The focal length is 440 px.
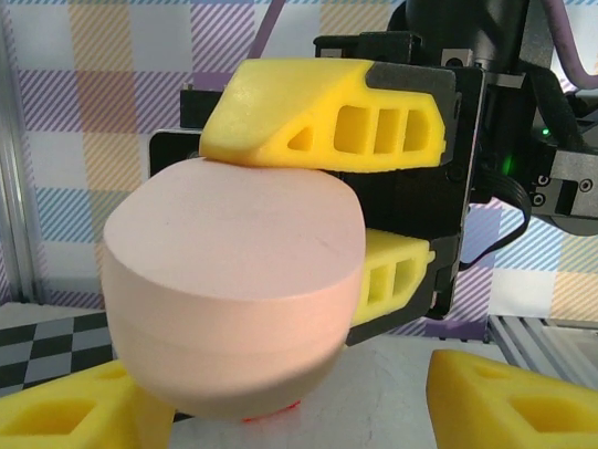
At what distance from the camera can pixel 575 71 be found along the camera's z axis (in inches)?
7.85

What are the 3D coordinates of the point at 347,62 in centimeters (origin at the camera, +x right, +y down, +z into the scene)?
(1.1, -3.5, 9.4)

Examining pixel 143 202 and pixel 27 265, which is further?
pixel 27 265

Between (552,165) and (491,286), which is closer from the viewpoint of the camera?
(552,165)

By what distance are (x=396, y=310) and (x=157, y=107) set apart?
58.1 cm

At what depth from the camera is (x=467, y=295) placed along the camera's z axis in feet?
2.11

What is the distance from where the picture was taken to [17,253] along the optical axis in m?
0.68

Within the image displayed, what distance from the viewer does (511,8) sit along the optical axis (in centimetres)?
18.6

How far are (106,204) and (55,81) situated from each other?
0.19m

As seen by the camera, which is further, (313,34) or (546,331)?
(546,331)

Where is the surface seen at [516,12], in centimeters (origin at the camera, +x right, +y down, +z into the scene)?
(9.6, -9.4, 18.8)

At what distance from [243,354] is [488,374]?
4.8 centimetres

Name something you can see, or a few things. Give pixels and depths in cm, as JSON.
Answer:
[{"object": "pink case", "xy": [232, 288], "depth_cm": 5.2}]

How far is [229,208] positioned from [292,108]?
1.19 inches

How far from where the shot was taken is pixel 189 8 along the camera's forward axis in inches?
22.60

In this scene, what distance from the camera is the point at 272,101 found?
9.1cm

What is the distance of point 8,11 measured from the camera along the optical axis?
1.961 feet

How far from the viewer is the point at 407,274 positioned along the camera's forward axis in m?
0.12
